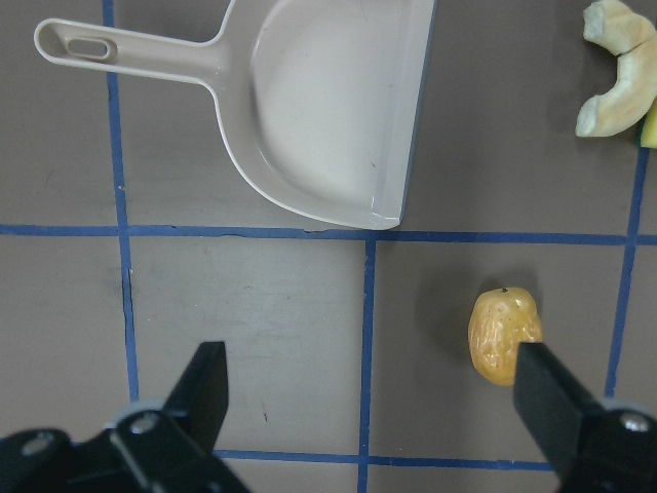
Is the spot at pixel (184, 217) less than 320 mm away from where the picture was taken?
No.

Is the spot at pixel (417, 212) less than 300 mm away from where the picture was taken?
No.

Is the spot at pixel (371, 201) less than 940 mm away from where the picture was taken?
Yes.

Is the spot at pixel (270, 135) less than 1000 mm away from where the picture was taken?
Yes.

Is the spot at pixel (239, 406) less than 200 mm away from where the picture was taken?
No.

